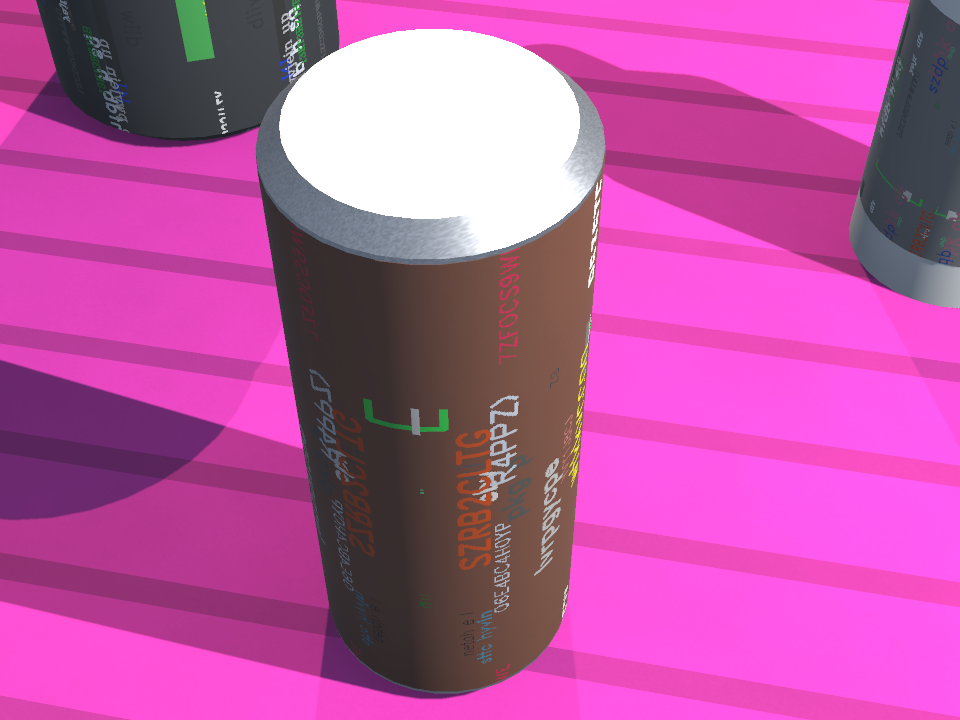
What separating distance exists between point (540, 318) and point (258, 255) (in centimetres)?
18.5

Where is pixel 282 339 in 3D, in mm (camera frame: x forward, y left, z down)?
(355, 52, -5)

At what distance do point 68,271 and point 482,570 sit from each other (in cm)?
17.8

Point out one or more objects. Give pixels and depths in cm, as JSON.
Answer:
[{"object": "can", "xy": [438, 340], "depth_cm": 20.1}]

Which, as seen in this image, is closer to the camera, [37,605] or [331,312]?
[331,312]

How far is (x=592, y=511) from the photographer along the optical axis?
31.8 centimetres

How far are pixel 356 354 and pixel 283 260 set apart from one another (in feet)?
0.059

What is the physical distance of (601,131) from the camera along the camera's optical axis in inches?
8.12

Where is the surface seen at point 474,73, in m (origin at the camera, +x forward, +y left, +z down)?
(0.210, 0.001, -0.044)

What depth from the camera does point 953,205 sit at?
33.7 cm

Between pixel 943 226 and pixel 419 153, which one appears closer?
pixel 419 153

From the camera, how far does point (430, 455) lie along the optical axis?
222mm

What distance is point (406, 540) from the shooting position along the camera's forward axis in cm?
24.1

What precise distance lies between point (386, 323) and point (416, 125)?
0.030 m

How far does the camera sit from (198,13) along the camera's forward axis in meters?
0.370

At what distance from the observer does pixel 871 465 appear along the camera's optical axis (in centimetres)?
32.7

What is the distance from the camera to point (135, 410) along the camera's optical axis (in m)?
0.339

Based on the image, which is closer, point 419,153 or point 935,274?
point 419,153
